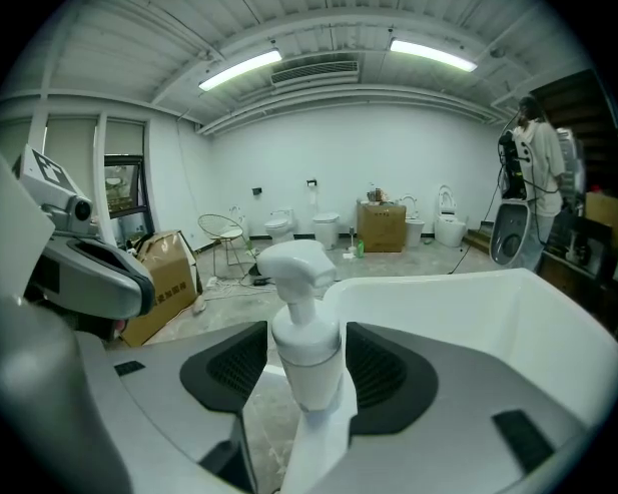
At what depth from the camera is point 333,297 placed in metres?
0.316

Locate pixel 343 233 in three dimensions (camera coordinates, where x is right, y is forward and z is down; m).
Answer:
(0.627, 2.737, -0.239)

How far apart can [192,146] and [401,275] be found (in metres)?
3.991

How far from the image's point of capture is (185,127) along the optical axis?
192.6 centimetres

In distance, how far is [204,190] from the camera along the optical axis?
2619 millimetres

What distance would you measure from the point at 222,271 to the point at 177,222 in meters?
1.429

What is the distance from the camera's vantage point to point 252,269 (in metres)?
1.529

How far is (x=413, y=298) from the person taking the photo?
30.8 cm

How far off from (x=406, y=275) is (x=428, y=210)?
1732 millimetres

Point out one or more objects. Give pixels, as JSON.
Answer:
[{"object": "white pump bottle", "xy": [306, 339]}]

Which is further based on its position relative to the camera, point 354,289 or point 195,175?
point 195,175

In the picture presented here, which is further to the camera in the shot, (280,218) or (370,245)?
(280,218)

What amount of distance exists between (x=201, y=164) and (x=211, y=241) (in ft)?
5.355

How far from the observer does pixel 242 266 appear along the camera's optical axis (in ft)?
6.024

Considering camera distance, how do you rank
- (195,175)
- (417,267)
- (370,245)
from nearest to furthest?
(417,267)
(370,245)
(195,175)

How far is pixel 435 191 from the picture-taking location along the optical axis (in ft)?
7.044

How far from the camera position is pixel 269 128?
2.356m

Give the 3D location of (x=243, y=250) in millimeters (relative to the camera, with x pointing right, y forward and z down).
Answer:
(-1120, 2470, 51)
